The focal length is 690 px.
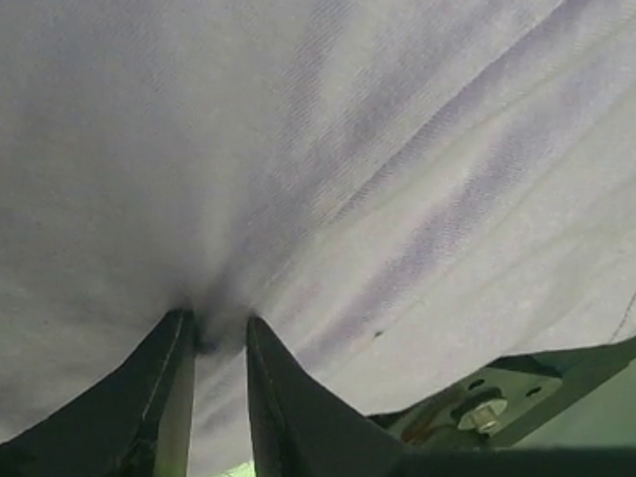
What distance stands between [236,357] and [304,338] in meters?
0.017

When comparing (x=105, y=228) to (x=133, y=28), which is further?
(x=105, y=228)

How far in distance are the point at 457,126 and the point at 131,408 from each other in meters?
0.086

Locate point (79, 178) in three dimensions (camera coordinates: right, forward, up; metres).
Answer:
(-0.040, 0.110, 0.010)

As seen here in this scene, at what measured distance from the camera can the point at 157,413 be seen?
8.8 centimetres

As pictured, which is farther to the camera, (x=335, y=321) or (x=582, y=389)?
(x=582, y=389)

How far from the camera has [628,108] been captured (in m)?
0.159

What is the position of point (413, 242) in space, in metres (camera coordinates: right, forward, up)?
(0.021, 0.158, -0.001)

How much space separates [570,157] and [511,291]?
49mm

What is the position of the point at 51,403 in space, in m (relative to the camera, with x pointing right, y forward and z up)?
(-0.061, 0.150, -0.038)

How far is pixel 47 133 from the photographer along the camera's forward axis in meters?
0.101

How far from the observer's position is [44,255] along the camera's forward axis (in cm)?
11.8

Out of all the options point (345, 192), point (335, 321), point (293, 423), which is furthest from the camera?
point (335, 321)

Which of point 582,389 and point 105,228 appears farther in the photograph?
point 582,389

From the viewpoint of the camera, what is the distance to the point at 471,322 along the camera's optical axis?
0.203 m

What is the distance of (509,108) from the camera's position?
144mm

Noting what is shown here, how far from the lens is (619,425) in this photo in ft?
1.144

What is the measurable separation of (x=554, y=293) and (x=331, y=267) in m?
0.090

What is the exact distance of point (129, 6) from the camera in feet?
0.304

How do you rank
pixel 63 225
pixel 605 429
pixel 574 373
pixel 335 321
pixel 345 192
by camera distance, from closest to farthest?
1. pixel 63 225
2. pixel 345 192
3. pixel 335 321
4. pixel 574 373
5. pixel 605 429

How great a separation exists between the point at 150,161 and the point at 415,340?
0.363 feet

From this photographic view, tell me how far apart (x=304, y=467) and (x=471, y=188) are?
9.8 cm

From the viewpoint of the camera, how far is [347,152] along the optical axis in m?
0.130
